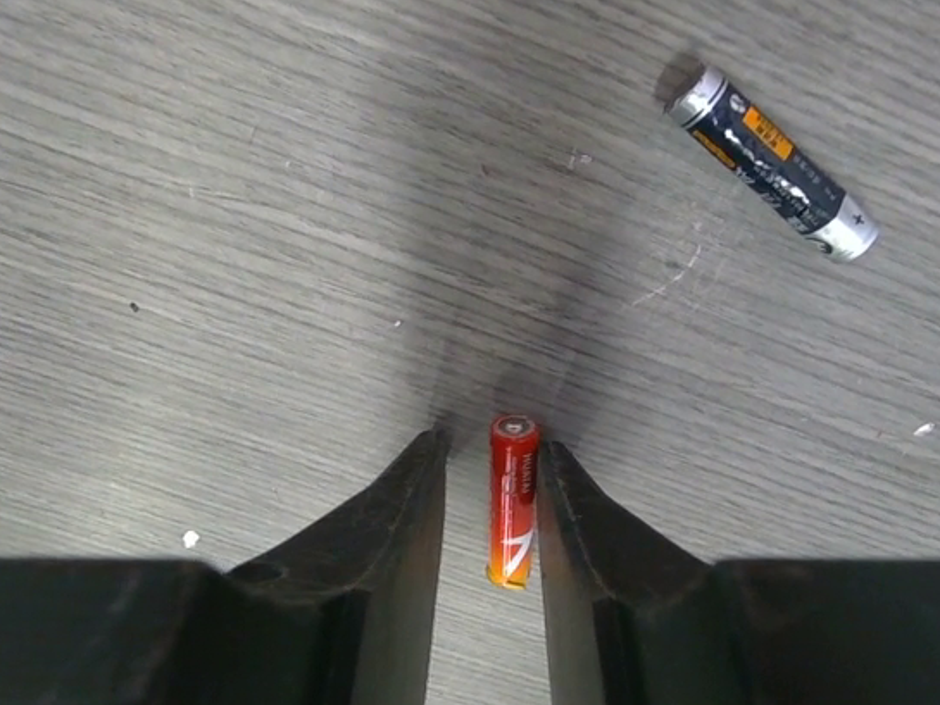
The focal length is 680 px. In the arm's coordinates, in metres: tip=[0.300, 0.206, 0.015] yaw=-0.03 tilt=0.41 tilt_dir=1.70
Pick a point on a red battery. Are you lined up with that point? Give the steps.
Red battery: at (514, 499)
Where the gripper would land: (488, 449)
Gap right in the image ≈ 0.006 m
Gap up in the image ≈ -0.010 m
Image right, in the arm's axes = (cos(yaw), sin(yaw)) = (cos(-0.03), sin(-0.03)) = (1.000, -0.030)
Image up, in the arm's axes = (-sin(yaw), cos(yaw)) = (0.030, 1.000)
Move = gap right * image right + gap up * image up = 0.006 * (1.000, -0.030) + (-0.010) * (0.030, 1.000) = (0.006, -0.010) m
Target = tip + move = (0.300, 0.206) + (0.006, -0.010) = (0.306, 0.196) m
Distance to move = sqrt(0.006^2 + (-0.010)^2) = 0.012 m
Lined up (within 0.02 m)? 0.012 < 0.02, so yes
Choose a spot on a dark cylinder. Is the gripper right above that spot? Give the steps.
Dark cylinder: at (771, 162)
Where the gripper would land: (488, 449)
Gap right in the image ≈ 0.047 m
Gap up in the image ≈ 0.064 m
Image right, in the arm's axes = (cos(yaw), sin(yaw)) = (cos(-0.03), sin(-0.03)) = (1.000, -0.030)
Image up, in the arm's axes = (-sin(yaw), cos(yaw)) = (0.030, 1.000)
Move = gap right * image right + gap up * image up = 0.047 * (1.000, -0.030) + 0.064 * (0.030, 1.000) = (0.049, 0.063) m
Target = tip + move = (0.300, 0.206) + (0.049, 0.063) = (0.349, 0.269) m
Distance to move = sqrt(0.049^2 + 0.063^2) = 0.080 m
Lined up (within 0.02 m)? 0.080 >= 0.02, so no
